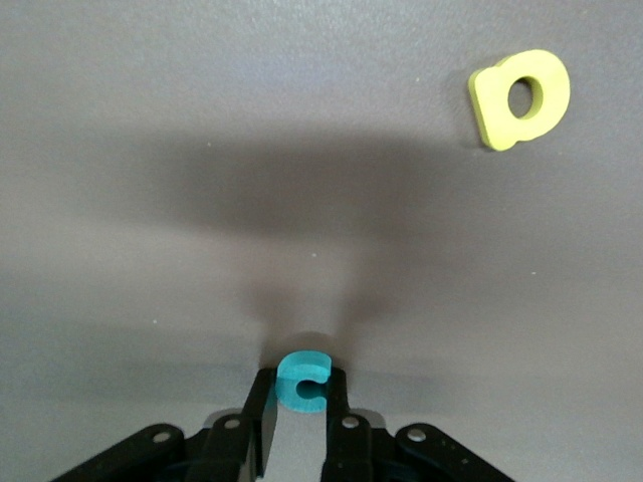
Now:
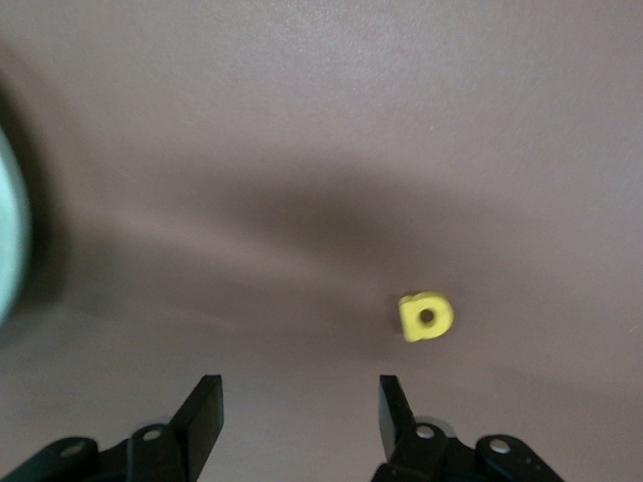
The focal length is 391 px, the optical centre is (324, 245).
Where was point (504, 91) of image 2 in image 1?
out of view
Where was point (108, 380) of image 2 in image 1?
[17, 323]
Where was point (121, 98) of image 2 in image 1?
out of view
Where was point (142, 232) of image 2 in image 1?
out of view
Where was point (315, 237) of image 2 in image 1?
out of view
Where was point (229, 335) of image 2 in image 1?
[184, 209]
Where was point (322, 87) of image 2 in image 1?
out of view
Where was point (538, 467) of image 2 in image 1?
on the gripper
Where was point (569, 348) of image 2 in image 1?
out of view
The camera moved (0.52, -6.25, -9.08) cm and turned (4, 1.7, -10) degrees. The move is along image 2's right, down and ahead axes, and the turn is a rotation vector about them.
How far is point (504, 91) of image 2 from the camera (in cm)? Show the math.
In image 1: out of view, so can't triangulate
Depth ≈ 17.6 cm
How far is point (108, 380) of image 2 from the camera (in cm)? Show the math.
In image 1: (17, 323)
Lens distortion: small
With the camera's turn undone = (17, 323) rotated by (-4, -1.7, 10) degrees = (-18, 296)
Disparity in x = -18 − 108 = -126 px
Pixels from centre = -18 − 324 = -342 px
Depth = (focal length × move right − pixels from centre × move ahead) ÷ disparity = (391 × 0.52 − (-342) × (-9.08)) ÷ (-126) = (203.32 − 3105.36) ÷ (-126) = -2902.04 ÷ (-126) = 23.0 cm
